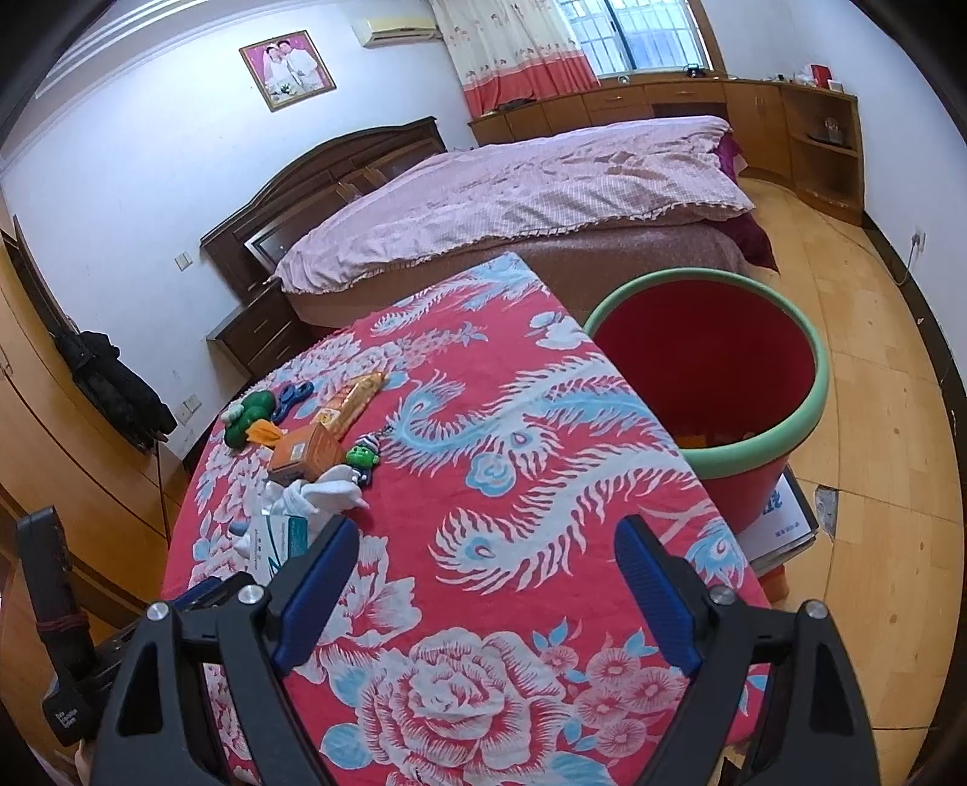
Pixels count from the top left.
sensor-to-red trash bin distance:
0.37m
